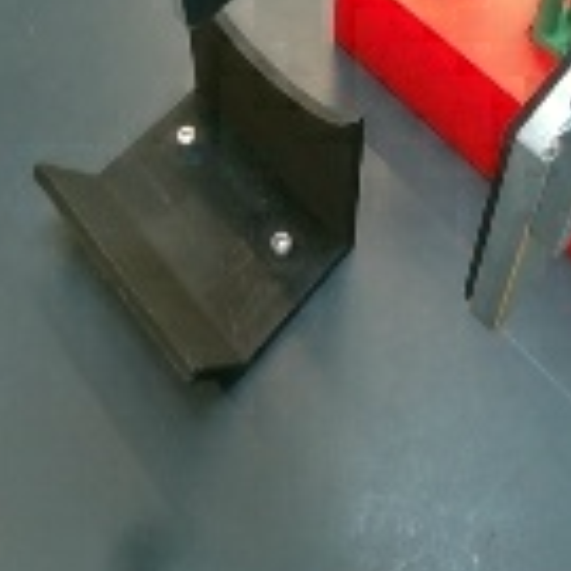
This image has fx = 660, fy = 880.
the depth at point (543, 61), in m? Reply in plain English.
Relative to the camera, point (543, 61) sits at a depth of 0.322 meters.
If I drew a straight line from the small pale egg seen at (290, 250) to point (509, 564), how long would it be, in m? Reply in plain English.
I can't find the small pale egg in this picture.
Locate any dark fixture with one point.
(209, 234)
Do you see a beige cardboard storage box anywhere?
no
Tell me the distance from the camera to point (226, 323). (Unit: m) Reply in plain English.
The depth of point (226, 323) is 0.319 meters.
